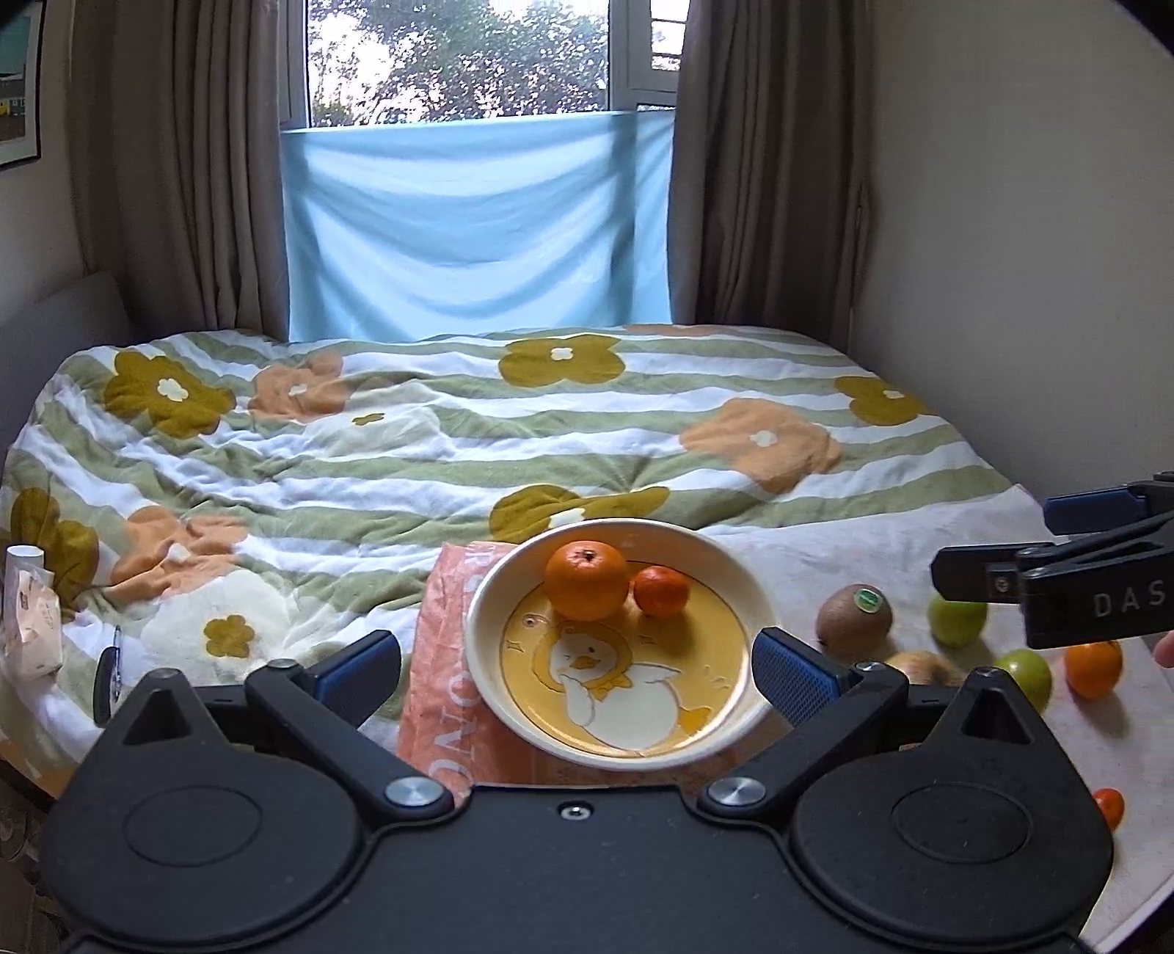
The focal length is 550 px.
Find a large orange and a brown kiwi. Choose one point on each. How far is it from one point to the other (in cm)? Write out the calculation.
Large orange: pixel (588, 574), depth ≈ 34.2 cm
Brown kiwi: pixel (853, 621), depth ≈ 32.5 cm
Gap in the image plane ≈ 18.0 cm
Depth gap = 34.2 - 32.5 = 1.7 cm
Straight-line distance = √(gap in the image plane² + depth gap²) = √(18.0² + 1.7²) = 18.1 cm
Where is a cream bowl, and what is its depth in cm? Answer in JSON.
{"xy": [646, 541], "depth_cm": 40.1}
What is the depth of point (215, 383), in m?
1.03
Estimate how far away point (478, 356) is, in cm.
113.4
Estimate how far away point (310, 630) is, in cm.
59.4
